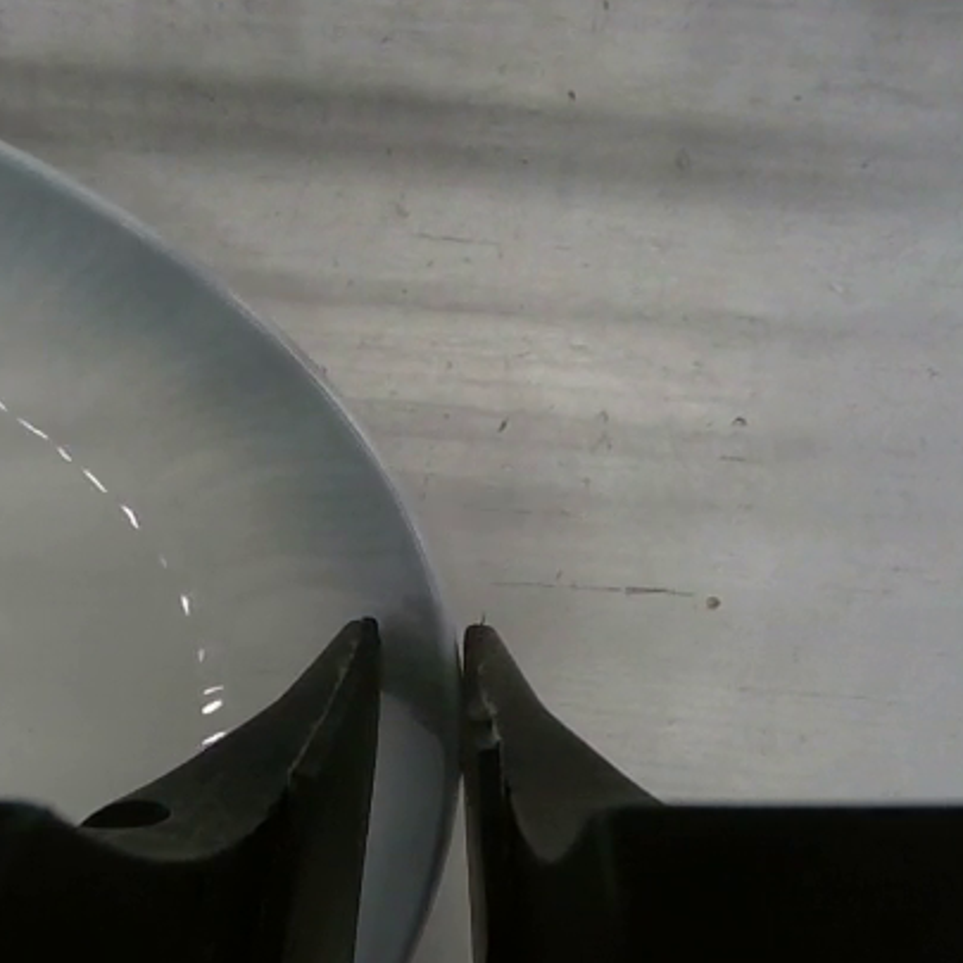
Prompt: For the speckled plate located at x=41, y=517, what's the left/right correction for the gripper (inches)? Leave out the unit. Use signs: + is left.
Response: 2.7

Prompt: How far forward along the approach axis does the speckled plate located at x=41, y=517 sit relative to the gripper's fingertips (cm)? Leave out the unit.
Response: 2.7

